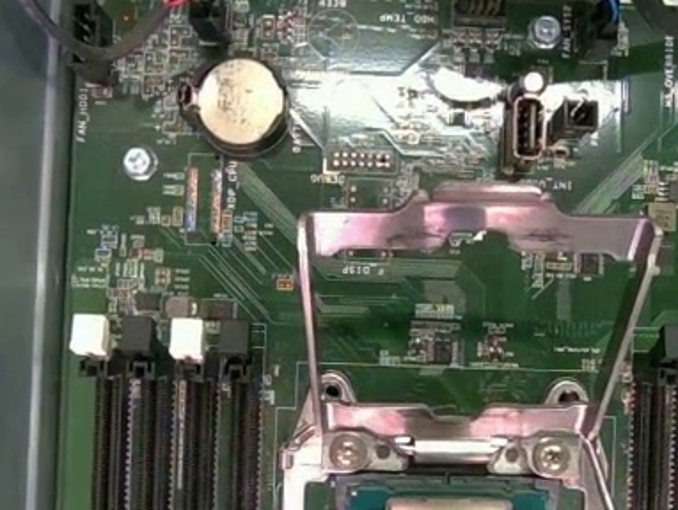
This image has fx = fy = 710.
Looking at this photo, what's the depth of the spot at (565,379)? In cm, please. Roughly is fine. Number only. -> 16
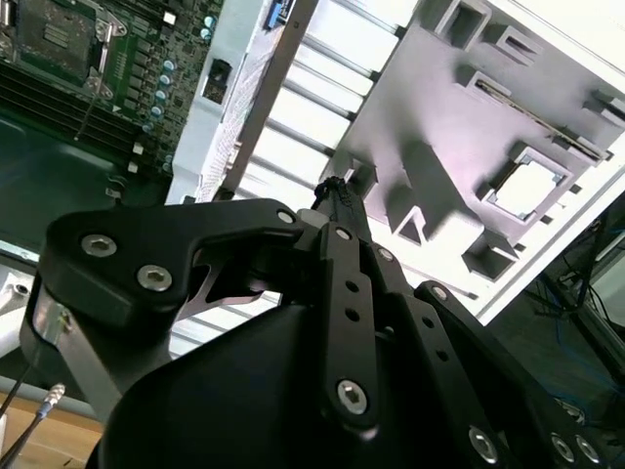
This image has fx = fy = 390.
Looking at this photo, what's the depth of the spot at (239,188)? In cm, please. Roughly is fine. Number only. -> 40
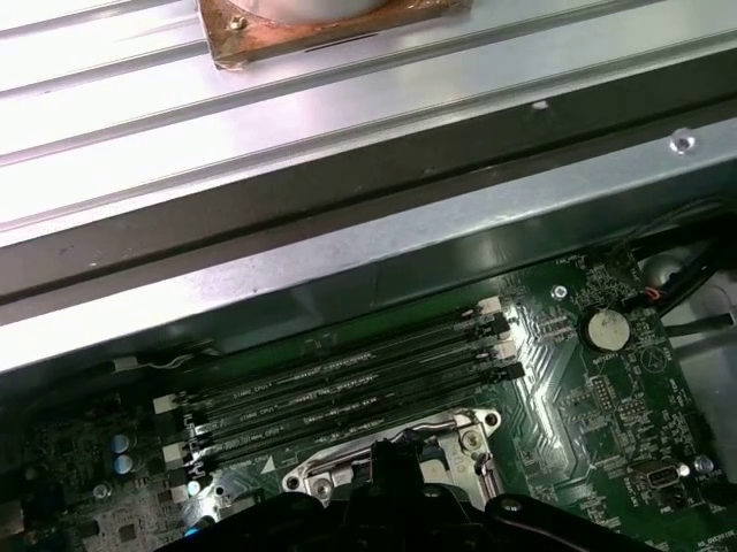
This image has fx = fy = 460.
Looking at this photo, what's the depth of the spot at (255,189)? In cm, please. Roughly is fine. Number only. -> 7
